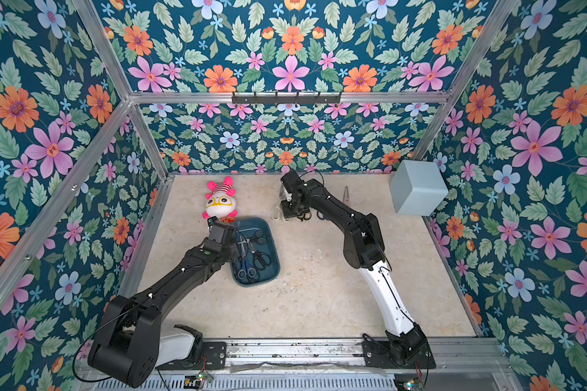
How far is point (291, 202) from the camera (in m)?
0.915
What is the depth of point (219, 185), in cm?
111.4
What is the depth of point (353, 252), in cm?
65.2
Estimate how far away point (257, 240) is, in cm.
96.9
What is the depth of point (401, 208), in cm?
103.6
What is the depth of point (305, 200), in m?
0.799
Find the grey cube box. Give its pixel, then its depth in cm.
(417, 187), 96.7 cm
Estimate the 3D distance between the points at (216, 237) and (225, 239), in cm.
2.9
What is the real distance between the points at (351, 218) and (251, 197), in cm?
56.6
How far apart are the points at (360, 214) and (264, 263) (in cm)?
40.9
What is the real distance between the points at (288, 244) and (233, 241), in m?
0.268
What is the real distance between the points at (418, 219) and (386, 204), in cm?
14.0
